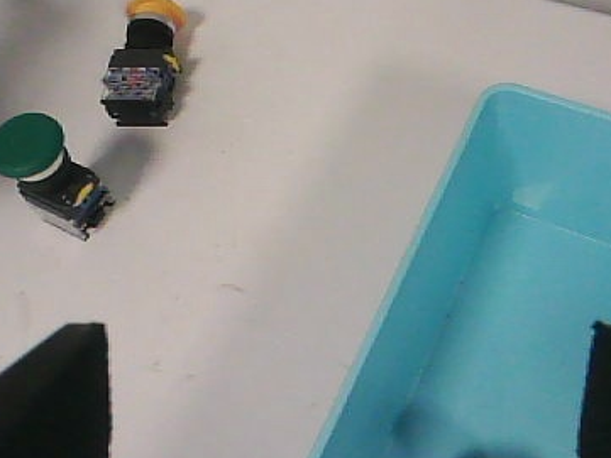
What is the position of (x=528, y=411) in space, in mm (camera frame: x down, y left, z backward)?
(89, -109, -409)

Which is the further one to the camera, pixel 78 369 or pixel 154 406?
pixel 154 406

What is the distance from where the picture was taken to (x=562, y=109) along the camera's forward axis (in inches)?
14.42

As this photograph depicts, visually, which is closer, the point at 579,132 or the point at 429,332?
the point at 579,132

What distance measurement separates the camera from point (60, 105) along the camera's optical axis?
0.54 metres

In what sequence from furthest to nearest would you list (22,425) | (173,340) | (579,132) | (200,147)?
(200,147) → (173,340) → (579,132) → (22,425)

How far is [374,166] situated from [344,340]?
10.9 centimetres

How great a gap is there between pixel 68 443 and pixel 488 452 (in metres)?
0.33

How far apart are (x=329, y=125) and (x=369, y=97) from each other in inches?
1.28

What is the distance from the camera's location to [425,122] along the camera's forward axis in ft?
1.64

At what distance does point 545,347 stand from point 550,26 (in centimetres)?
21.7

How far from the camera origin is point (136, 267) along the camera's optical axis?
479mm

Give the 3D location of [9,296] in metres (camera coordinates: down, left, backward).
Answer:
(0.037, 0.165, -0.481)

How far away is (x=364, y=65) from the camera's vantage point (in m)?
0.53

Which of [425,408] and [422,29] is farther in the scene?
[422,29]

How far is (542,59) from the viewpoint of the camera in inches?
20.03

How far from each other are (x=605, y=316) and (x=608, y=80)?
15.7 centimetres

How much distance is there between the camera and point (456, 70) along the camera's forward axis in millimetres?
515

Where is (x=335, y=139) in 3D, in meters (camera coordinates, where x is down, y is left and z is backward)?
(-0.054, -0.018, -0.503)

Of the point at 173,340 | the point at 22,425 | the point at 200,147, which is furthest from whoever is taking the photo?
the point at 200,147

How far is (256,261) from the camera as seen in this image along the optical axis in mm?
471

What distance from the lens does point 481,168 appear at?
15.58 inches

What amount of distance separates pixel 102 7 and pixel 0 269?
0.20 meters
